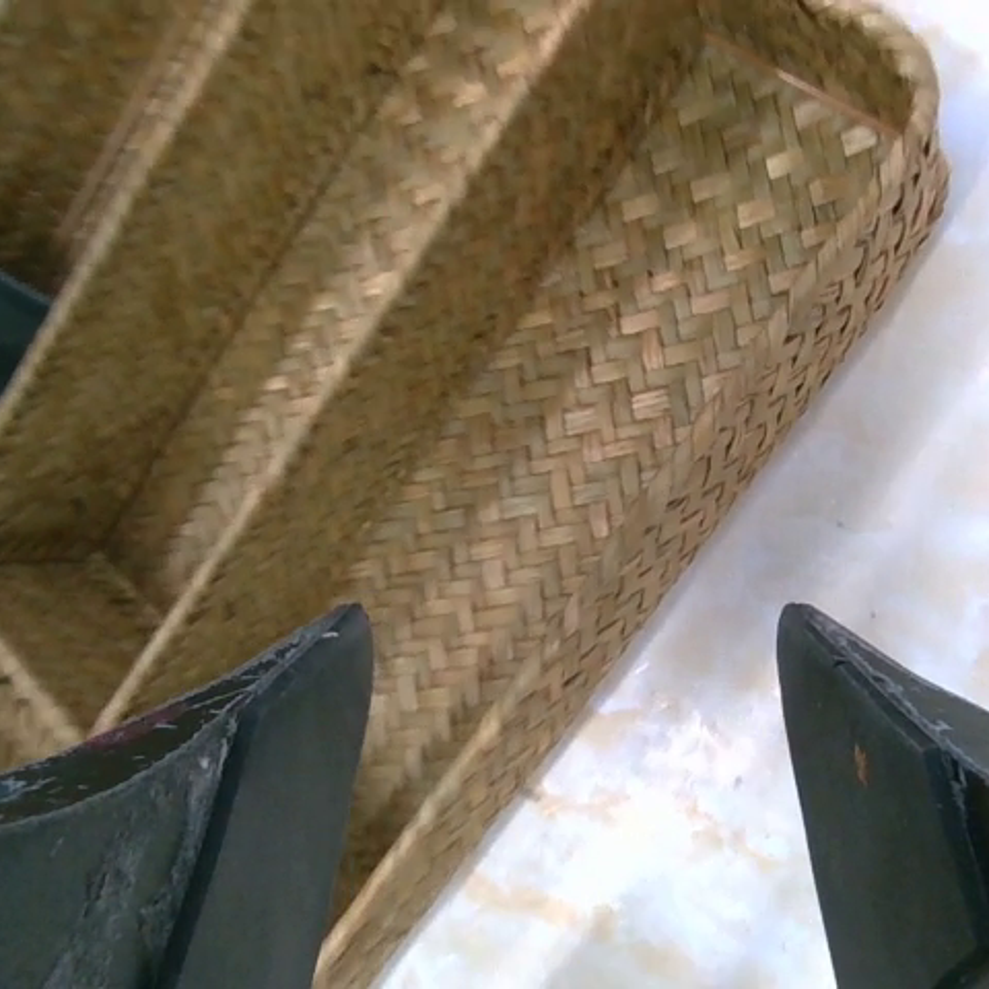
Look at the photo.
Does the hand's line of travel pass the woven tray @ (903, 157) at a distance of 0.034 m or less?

Nope

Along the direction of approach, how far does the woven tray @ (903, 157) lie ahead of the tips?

9.0 cm forward.

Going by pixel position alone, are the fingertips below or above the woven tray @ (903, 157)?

Below.

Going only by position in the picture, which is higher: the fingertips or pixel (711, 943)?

The fingertips.

